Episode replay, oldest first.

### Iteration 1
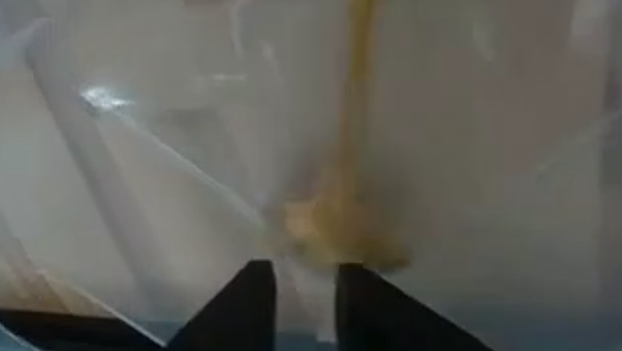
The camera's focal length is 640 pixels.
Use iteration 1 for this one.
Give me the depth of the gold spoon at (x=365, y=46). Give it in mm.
148 millimetres
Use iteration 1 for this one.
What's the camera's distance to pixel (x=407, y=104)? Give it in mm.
156 millimetres

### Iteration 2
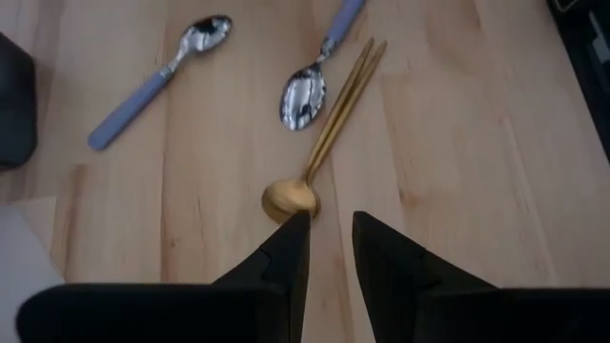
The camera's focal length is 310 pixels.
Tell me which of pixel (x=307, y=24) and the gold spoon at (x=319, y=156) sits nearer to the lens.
the gold spoon at (x=319, y=156)
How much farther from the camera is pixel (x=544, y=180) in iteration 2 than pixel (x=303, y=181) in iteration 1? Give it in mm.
43 millimetres

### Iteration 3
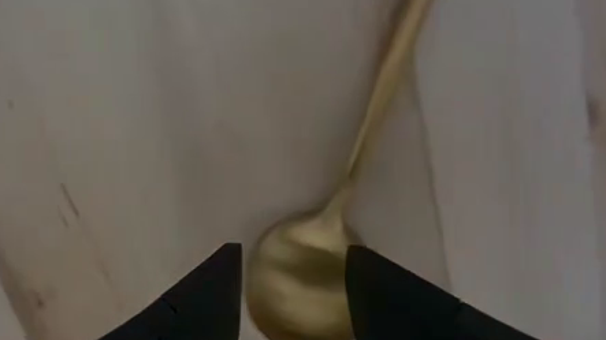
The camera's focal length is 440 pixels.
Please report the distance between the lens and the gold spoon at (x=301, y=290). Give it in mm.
128 millimetres
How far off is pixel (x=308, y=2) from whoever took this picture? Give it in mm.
125 millimetres
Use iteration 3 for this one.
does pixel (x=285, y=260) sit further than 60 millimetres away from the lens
yes
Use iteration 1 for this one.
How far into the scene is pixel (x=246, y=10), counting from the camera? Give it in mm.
150 millimetres
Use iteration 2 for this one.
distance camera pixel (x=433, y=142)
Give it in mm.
238 millimetres
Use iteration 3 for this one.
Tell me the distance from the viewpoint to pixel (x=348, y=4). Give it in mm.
126 millimetres
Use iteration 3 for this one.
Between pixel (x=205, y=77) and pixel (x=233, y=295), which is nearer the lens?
pixel (x=233, y=295)
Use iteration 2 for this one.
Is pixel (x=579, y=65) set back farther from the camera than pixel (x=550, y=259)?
yes
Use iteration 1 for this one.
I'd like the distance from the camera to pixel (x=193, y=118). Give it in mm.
177 millimetres
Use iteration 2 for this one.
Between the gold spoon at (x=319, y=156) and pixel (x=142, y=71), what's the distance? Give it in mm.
184 millimetres
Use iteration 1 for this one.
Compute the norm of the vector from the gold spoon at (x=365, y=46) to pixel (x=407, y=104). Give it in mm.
18 millimetres
